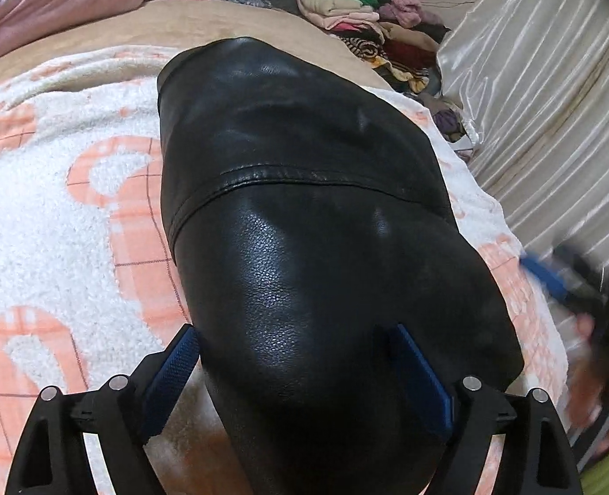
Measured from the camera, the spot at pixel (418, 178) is 17 centimeters away.
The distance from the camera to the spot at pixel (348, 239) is 12 centimeters.
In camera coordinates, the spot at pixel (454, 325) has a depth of 13 centimeters.
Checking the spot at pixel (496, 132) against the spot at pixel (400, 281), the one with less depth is the spot at pixel (400, 281).
